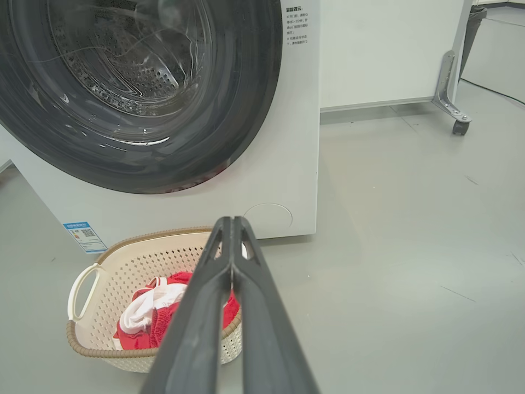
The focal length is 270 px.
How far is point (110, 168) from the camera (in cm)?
49.9
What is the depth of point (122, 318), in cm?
47.4
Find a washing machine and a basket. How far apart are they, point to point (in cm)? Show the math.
Washing machine: at (144, 97), depth ≈ 48.6 cm
Basket: at (156, 255), depth ≈ 56.6 cm
Offset in the image plane ≈ 29.5 cm
Depth offset = 56.6 − 48.6 = 8.0 cm
Total distance = √(offset in the image plane² + depth offset²) = √(29.5² + 8.0²) = 30.6 cm
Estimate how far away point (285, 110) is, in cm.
45.4
